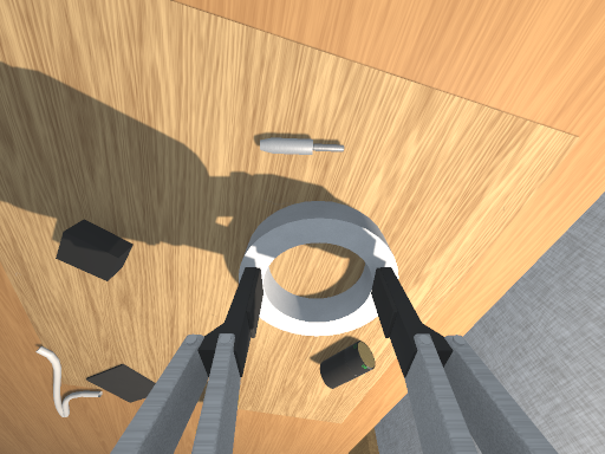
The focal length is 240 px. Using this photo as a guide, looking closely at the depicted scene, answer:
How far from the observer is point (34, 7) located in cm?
11.0

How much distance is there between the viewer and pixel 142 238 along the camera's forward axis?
0.580 ft

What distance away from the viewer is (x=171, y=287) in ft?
0.666

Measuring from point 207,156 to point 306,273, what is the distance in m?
0.112

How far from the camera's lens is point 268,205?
6.32 inches

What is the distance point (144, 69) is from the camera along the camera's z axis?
0.122 metres

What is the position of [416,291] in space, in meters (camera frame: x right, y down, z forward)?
(0.096, 0.054, 0.199)

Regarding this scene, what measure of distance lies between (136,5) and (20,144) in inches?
4.44

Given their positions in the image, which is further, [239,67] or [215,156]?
[215,156]

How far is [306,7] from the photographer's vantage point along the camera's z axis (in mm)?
110

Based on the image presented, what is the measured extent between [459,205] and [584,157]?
0.072m

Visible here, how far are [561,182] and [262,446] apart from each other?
51.0 centimetres

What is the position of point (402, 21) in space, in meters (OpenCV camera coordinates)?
(0.047, -0.097, 0.112)

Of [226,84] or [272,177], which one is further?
[272,177]

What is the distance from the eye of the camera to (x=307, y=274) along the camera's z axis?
0.192m

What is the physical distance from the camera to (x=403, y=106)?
0.422ft
